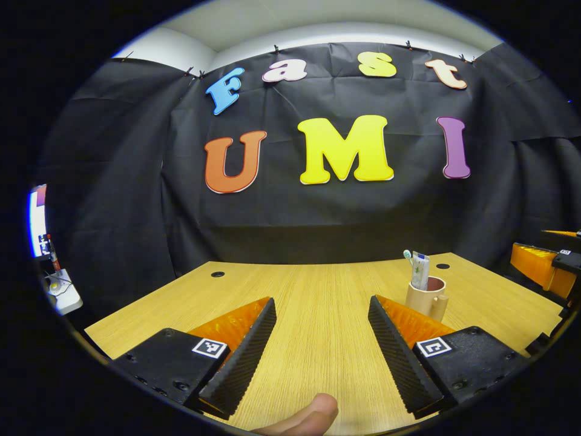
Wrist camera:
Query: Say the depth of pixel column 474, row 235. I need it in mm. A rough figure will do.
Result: 366
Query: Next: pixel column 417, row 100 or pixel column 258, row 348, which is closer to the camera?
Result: pixel column 258, row 348
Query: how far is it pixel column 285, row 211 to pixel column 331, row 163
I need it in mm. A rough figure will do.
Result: 178
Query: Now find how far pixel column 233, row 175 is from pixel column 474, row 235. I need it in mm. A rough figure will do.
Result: 720
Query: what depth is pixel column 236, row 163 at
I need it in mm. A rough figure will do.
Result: 502
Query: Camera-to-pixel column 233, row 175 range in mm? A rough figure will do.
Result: 506
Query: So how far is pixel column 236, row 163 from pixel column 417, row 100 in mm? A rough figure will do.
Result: 572
